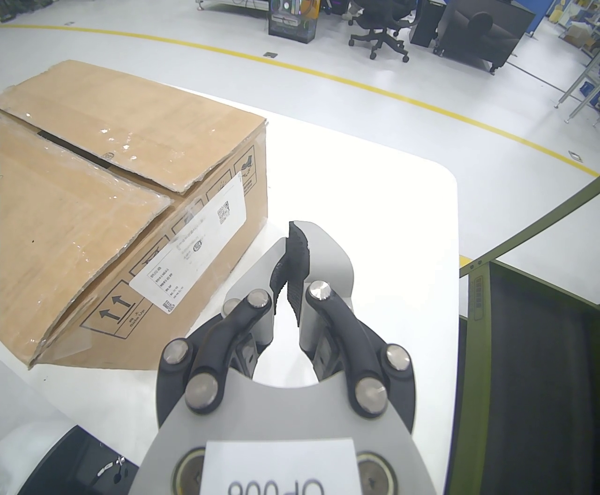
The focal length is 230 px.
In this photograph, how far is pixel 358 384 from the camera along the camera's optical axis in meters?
0.057

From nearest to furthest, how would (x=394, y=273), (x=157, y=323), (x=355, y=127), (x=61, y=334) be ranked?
(x=61, y=334), (x=157, y=323), (x=394, y=273), (x=355, y=127)

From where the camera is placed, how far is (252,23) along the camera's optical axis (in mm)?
2503

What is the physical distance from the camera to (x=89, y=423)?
21.1 cm

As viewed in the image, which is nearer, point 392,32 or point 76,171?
point 76,171

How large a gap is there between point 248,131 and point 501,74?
4076 millimetres

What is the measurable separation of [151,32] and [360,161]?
124.34 inches

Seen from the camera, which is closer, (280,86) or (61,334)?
(61,334)

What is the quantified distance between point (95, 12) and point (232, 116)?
14.632ft

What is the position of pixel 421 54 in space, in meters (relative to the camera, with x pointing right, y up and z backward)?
(1.569, 2.211, -2.477)

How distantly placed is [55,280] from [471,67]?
3932 mm

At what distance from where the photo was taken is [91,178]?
16.0cm

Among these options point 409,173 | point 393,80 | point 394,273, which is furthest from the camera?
point 393,80

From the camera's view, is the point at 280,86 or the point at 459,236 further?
the point at 280,86

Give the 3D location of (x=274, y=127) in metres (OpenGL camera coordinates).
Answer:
(-0.034, 0.239, -0.473)

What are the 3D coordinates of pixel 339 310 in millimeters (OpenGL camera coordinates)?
(17, -25, -79)

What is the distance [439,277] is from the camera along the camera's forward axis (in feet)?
1.051

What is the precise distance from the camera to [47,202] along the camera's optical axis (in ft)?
0.490

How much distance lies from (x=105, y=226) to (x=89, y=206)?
0.079 feet

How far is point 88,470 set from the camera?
427 mm

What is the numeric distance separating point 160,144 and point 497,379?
70.0cm

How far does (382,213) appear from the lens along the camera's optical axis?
37.5 centimetres

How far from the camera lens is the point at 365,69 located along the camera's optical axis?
2.091 m
